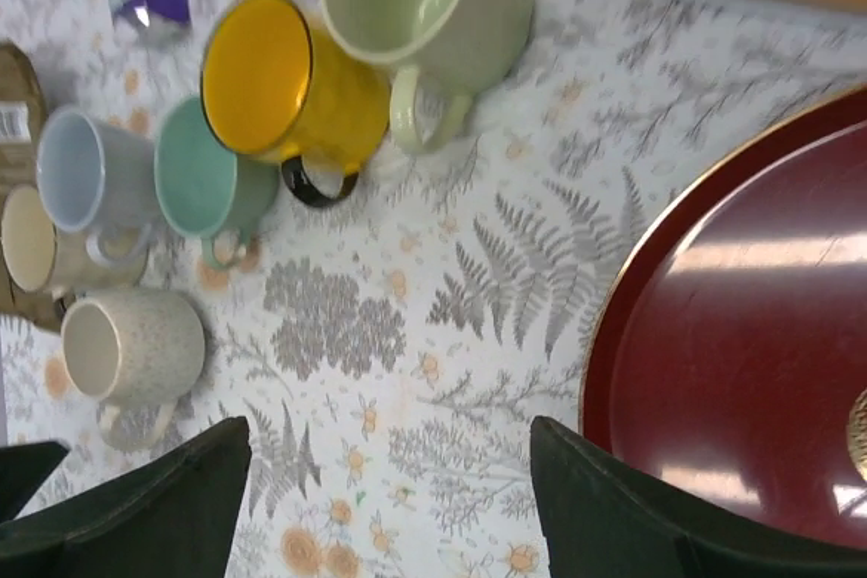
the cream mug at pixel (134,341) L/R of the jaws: left
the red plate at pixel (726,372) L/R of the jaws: right
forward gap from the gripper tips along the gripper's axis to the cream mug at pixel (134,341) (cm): 20
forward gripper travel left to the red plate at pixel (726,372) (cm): 10
